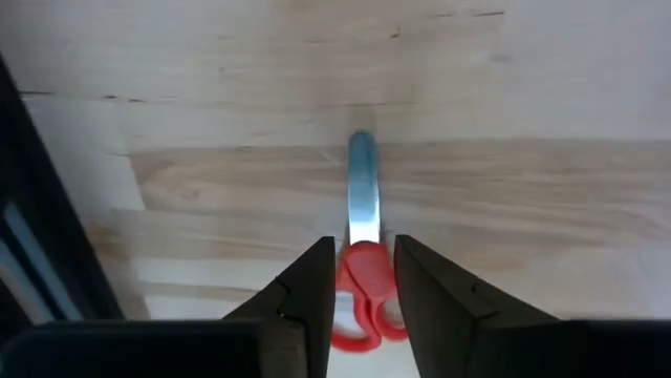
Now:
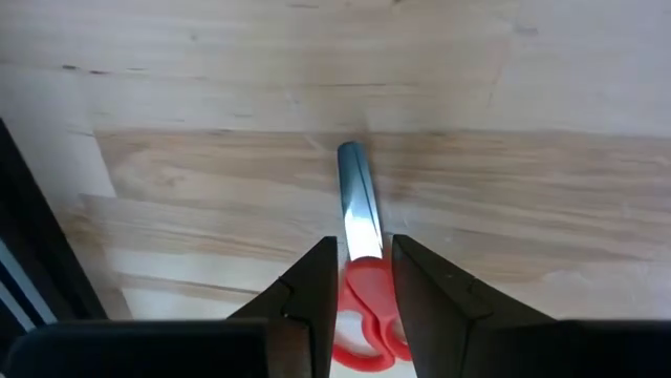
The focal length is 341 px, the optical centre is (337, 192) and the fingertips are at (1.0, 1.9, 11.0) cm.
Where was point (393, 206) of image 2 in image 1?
[394, 206]
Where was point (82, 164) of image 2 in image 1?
[115, 181]
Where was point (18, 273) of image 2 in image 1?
[56, 285]
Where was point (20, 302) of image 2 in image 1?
[52, 310]
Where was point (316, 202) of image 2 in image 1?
[325, 206]
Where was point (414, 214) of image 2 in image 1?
[413, 213]
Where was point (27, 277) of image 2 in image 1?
[64, 289]
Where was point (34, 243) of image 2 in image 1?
[68, 255]
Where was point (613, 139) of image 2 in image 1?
[578, 143]
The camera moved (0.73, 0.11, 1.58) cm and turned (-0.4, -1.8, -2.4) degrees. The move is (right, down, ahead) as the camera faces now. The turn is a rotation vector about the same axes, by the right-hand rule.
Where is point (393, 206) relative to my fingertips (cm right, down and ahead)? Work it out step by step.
In image 1: (394, 206)
Lens distortion: small, but the point shifts too little to triangulate reliably
Estimated depth ≈ 11.8 cm
Right of the camera = (x - centre x) · depth / focal length = (393 - 337) · 11.8 / 341 = 1.9 cm
Down from the camera = (y - centre y) · depth / focal length = (206 - 192) · 11.8 / 341 = 0.5 cm
Offset = (right, down, depth) - fingertips = (1.9, 0.5, 11.8) - (1.0, 1.9, 11.0) = (0.9, -1.4, 0.8) cm
If I closed now, would that point be between the fingertips? maybe
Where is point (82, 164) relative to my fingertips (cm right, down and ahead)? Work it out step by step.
In image 1: (115, 181)
Lens distortion: small
With the camera's turn undone = (115, 181) rotated by (0.4, 1.8, 2.4) degrees = (131, 170)
Disparity in x = 131 - 82 = 49 px
Pixels from centre = 131 - 337 = -206 px
Depth = (focal length · move right - pixels from centre · move ahead) / disparity = (341 · 0.73 - (-206) · 1.58) / 49 = (248.93 - (-325.48)) / 49 = 574.41 / 49 = 11.7 cm
Right of the camera ≈ -8.9 cm
Down from the camera ≈ -1.0 cm
Offset = (right, down, depth) - fingertips = (-8.9, -1.0, 11.7) - (1.0, 1.9, 11.0) = (-9.9, -2.9, 0.7) cm
If I closed now, would that point be between the fingertips? no
